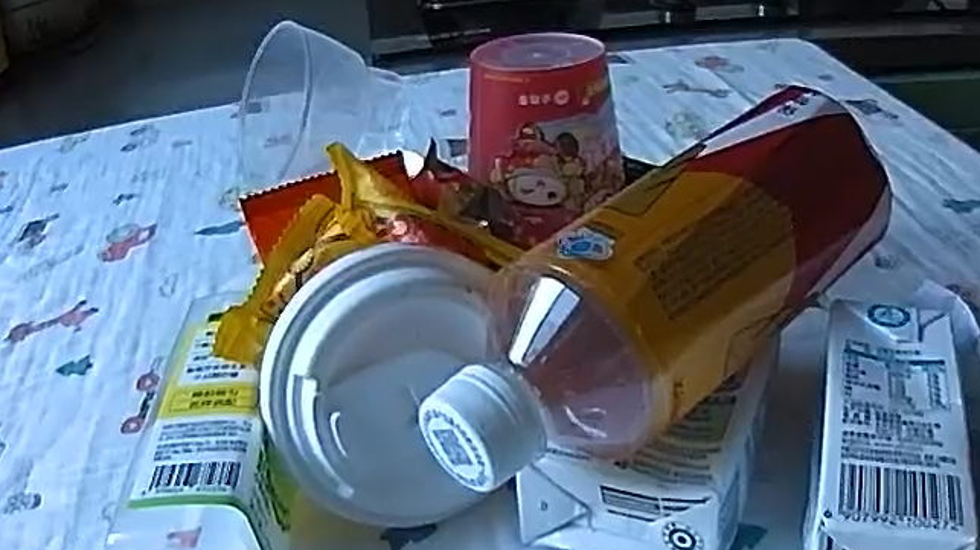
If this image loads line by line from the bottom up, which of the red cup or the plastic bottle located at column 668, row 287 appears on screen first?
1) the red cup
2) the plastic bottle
2) the plastic bottle
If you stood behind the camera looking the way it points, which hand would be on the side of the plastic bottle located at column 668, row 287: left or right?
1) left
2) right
2) right
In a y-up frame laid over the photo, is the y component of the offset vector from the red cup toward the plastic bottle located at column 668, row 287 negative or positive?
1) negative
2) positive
1) negative
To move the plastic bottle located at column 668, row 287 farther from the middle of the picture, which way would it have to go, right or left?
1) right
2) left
1) right
